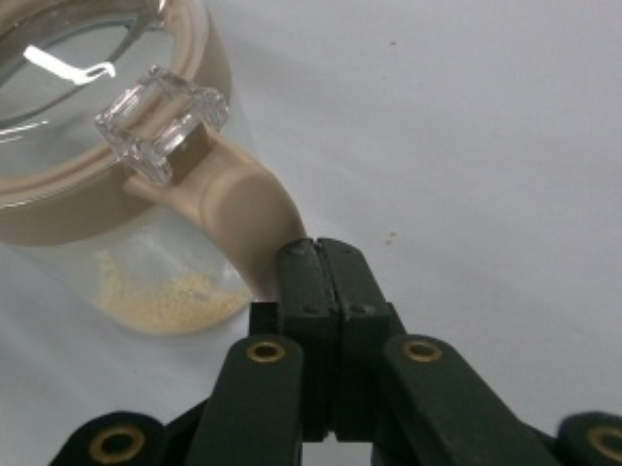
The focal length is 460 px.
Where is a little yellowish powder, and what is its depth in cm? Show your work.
Position in the image: (184, 307)
Edges: (160, 333), (173, 279)
Size in pixels = √((173 - 160)² + (333 - 279)²) = 56 px
Physical size ≈ 2.2 cm
Distance from the camera = focal length × physical size / size in pixels = 460 × 2.2 / 56 = 18.1 cm
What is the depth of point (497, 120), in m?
0.188
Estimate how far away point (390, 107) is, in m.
0.202
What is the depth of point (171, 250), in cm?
19.0
